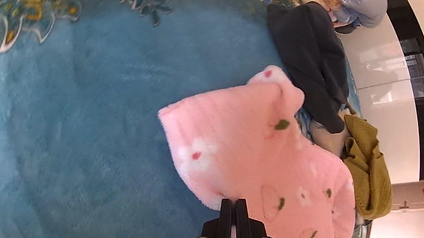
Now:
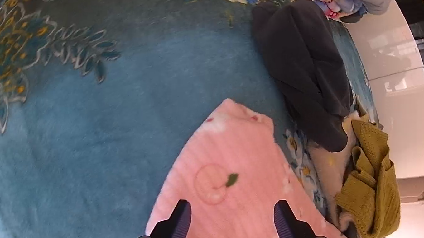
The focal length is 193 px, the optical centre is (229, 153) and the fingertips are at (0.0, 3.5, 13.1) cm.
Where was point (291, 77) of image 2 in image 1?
[302, 63]
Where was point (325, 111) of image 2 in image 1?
[328, 95]
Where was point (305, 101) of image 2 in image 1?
[311, 85]
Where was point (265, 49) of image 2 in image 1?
[278, 40]
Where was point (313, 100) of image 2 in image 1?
[318, 84]
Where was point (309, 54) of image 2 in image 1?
[318, 47]
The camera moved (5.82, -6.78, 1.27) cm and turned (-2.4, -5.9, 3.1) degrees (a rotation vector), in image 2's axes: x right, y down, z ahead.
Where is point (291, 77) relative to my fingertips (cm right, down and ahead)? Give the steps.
Match in image 1: (302, 63)
Lens distortion: too large to triangulate
Depth by eye: about 28.4 cm
Right of the camera: about 10.1 cm
Down from the camera: about -12.4 cm
Offset = (right, down, depth) - fingertips = (10.1, -12.4, 28.4) - (0.0, 3.5, 13.1) = (10.1, -15.9, 15.3) cm
Is that point where the fingertips would close? no
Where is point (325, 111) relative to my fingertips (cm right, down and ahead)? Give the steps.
Match in image 1: (328, 95)
Lens distortion: too large to triangulate
Depth by eye: about 29.5 cm
Right of the camera: about 16.4 cm
Down from the camera: about -7.1 cm
Offset = (right, down, depth) - fingertips = (16.4, -7.1, 29.5) - (0.0, 3.5, 13.1) = (16.4, -10.6, 16.4) cm
Is that point where the fingertips would close? no
